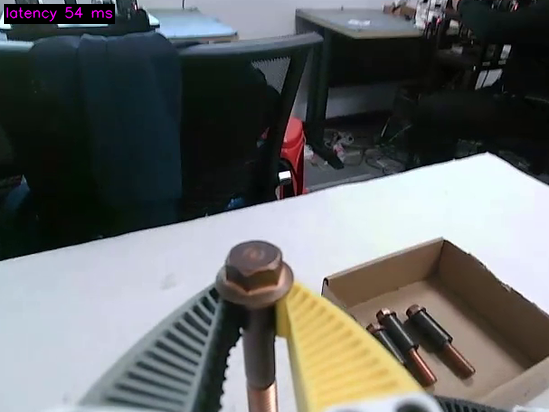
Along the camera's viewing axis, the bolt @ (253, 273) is 10.3 centimetres out.
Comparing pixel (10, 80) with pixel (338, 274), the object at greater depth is pixel (10, 80).
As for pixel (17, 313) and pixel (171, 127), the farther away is pixel (171, 127).
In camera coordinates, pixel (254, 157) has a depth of 74.6 centimetres.
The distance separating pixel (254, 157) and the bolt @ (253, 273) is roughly 65.2 centimetres.
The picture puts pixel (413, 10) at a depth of 218.7 centimetres.
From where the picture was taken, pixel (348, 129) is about 234.2 centimetres away.
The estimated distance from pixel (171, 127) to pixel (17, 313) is 24.7 centimetres.
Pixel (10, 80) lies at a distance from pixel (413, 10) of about 221.3 centimetres.
